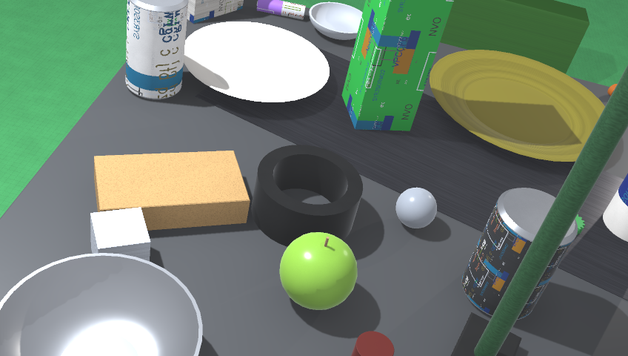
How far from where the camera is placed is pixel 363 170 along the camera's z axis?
32.24 inches

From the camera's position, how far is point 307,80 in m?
0.92

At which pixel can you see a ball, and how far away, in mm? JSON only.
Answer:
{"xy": [416, 208], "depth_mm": 733}

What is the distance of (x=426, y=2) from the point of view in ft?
2.55

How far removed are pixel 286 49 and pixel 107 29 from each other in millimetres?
1732

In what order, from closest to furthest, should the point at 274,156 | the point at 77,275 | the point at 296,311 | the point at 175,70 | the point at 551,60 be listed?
the point at 77,275 < the point at 296,311 < the point at 274,156 < the point at 175,70 < the point at 551,60

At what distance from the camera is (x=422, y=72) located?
0.84 metres

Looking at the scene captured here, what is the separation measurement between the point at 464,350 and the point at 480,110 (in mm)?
416

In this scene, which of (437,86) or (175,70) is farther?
(437,86)

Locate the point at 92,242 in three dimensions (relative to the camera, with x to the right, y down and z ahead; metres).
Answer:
(-0.199, 0.058, 0.644)

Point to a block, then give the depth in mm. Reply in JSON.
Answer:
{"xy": [120, 233], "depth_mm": 620}

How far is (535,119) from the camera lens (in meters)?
0.97

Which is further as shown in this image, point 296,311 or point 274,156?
point 274,156

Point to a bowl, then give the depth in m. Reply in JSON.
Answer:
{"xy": [335, 20], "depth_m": 1.076}

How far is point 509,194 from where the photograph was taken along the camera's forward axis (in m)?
0.65

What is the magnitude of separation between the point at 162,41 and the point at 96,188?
197 mm

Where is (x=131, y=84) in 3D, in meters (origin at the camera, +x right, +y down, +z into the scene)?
(-0.213, -0.109, 0.841)

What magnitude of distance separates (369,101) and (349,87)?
0.05m

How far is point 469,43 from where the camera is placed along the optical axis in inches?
100.86

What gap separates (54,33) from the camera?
7.998 feet
